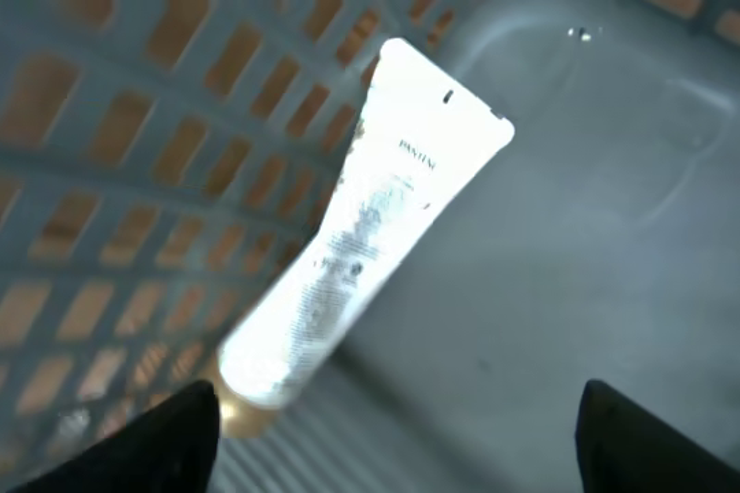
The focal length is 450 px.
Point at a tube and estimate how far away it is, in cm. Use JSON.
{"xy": [430, 136], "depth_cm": 20.7}
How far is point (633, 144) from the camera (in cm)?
21.3
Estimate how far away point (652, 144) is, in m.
0.21
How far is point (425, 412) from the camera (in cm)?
24.2
